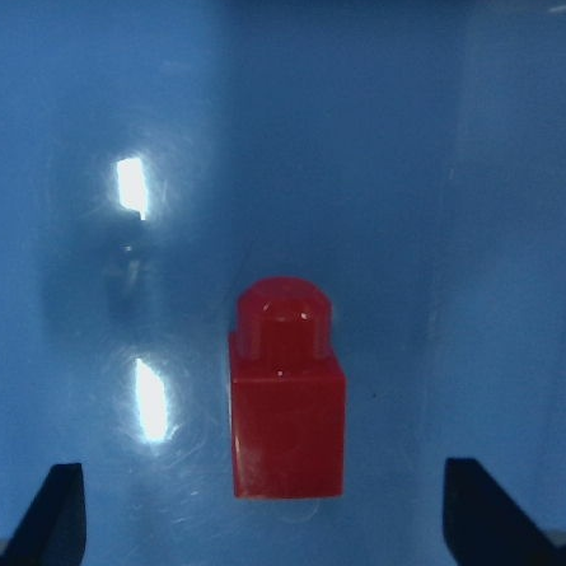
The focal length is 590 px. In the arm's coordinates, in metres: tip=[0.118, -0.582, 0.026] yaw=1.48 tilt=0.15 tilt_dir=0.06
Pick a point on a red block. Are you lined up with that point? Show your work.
Red block: at (289, 382)
Where the gripper would land: (259, 467)
Gap right in the image ≈ 0.009 m
Gap up in the image ≈ 0.025 m
Image right, in the arm's axes = (cos(yaw), sin(yaw)) = (cos(1.48), sin(1.48)) = (0.091, 0.996)
Image up, in the arm's axes = (-sin(yaw), cos(yaw)) = (-0.996, 0.091)
Move = gap right × image right + gap up × image up = 0.009 × (0.091, 0.996) + 0.025 × (-0.996, 0.091) = (-0.024, 0.011) m
Target = tip + move = (0.118, -0.582) + (-0.024, 0.011) = (0.094, -0.571) m
Distance to move = √((-0.024)² + 0.011²) = 0.026 m
Lined up (within 0.02 m)? 0.026 ≥ 0.02, so no
